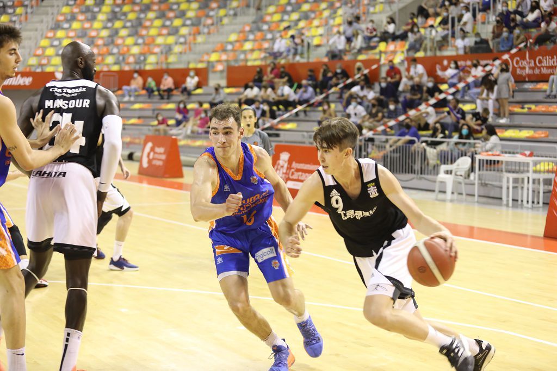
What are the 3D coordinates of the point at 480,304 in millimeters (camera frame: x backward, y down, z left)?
(-6531, 1139, -1932)

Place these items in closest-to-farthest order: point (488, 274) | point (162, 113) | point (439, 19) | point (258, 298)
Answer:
point (258, 298) < point (488, 274) < point (439, 19) < point (162, 113)

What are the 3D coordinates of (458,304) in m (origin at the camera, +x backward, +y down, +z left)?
(-6.51, 1.14, -1.72)

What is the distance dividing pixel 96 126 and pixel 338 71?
16.3 meters

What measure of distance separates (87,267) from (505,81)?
45.6 ft

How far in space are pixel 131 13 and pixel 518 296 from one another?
28.6m

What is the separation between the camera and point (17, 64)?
13.3ft

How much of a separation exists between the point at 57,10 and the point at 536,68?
23653mm

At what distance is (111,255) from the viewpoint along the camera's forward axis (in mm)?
8648

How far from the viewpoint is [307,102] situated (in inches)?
818

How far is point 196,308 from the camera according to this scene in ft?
20.6

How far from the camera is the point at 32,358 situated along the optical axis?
4840 millimetres

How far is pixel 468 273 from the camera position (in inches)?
311

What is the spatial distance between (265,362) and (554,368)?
2.01 m

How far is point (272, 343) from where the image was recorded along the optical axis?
183 inches

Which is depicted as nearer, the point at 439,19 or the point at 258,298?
the point at 258,298

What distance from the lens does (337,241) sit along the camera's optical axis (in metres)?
9.84

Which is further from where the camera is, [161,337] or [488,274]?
[488,274]

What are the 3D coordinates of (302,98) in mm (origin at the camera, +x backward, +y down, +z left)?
(-20922, -2665, -741)

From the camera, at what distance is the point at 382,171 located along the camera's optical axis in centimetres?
422

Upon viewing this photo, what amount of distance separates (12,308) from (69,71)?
5.67 feet

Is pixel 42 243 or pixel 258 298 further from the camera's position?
pixel 258 298

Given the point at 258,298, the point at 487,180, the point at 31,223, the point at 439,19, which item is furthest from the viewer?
the point at 439,19
